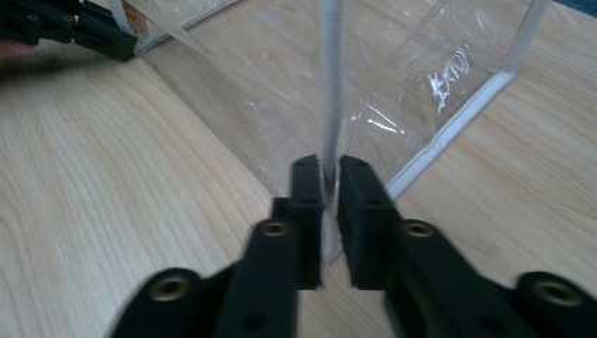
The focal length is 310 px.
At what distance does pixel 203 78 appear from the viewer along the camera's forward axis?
0.822 feet

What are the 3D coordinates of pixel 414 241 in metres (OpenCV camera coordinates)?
(0.026, 0.016, 0.068)

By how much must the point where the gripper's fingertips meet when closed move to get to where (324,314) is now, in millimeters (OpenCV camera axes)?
(4, 66, 38)

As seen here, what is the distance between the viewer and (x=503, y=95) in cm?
22.6

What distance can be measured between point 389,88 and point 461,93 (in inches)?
2.12

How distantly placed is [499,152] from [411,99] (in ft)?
0.23

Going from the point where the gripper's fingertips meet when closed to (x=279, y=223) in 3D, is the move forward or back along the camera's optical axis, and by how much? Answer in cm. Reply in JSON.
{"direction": "back", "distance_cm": 3.7}

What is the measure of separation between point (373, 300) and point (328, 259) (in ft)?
0.10

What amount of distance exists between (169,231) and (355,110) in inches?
5.84

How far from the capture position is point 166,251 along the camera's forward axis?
0.17 meters

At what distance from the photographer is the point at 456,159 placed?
0.645 feet

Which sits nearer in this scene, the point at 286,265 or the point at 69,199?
the point at 286,265

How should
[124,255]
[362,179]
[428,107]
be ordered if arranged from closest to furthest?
[362,179] < [124,255] < [428,107]

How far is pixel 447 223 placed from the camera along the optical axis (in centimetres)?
17.3

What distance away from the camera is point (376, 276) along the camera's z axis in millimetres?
80

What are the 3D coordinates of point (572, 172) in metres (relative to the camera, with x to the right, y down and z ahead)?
(0.169, 0.002, 0.188)

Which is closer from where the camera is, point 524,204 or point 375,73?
point 524,204

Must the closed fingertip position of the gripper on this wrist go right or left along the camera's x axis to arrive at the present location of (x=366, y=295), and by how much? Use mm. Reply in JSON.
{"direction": "right", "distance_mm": 26}

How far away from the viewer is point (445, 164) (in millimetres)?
195

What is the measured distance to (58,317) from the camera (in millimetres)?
155

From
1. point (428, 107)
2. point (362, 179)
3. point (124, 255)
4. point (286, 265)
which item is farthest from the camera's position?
point (428, 107)

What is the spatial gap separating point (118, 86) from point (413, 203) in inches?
9.57

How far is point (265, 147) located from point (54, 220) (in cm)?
13.7

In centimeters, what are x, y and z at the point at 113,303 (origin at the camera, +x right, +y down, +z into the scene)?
(-9.6, 7.0, 15.8)

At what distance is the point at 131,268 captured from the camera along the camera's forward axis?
0.17 m

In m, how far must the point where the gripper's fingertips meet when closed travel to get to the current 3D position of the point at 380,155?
0.10

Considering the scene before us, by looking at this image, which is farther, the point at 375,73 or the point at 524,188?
the point at 375,73
